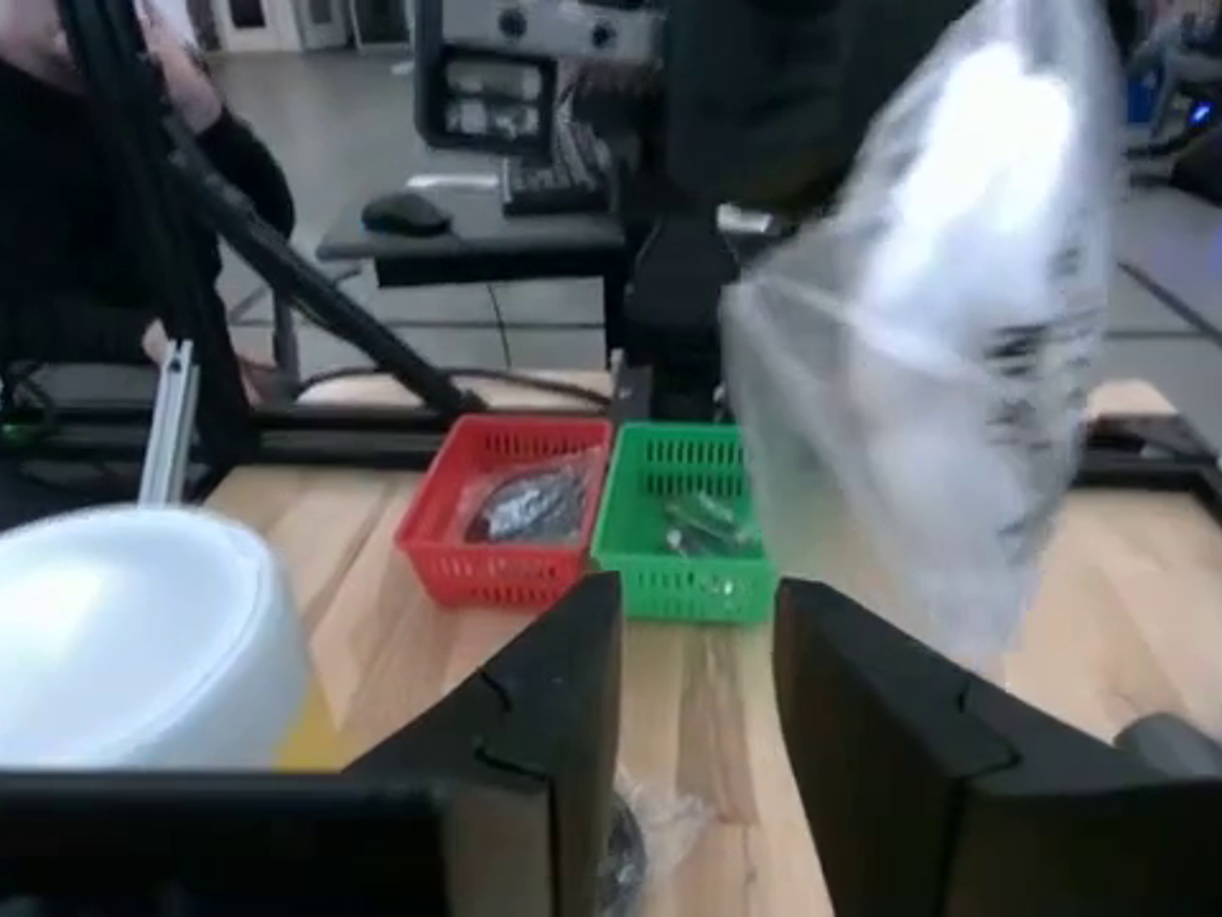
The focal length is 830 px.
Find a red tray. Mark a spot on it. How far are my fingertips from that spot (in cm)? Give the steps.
Where the fingertips would meet: at (698, 603), depth ≈ 10.9 cm
Red tray: at (474, 574), depth ≈ 48.9 cm
Ahead = object depth - fingertip depth = 48.9 - 10.9 = 38.0 cm
Right of the fingertips ≈ -9.5 cm
Down from the fingertips ≈ 4.8 cm
Total distance = √(ahead² + right² + down²) = √(38.0² + (-9.5)² + 4.8²) = 39.5 cm
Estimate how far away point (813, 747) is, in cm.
8.9
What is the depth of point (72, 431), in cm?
69.8
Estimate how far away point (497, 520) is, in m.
0.547
